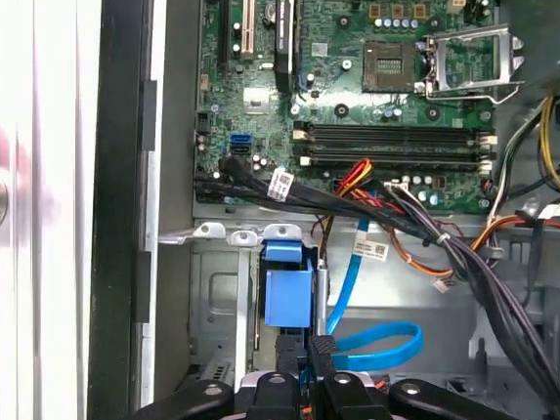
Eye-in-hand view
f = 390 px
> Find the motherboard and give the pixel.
(359, 94)
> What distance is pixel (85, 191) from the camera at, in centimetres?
34.4
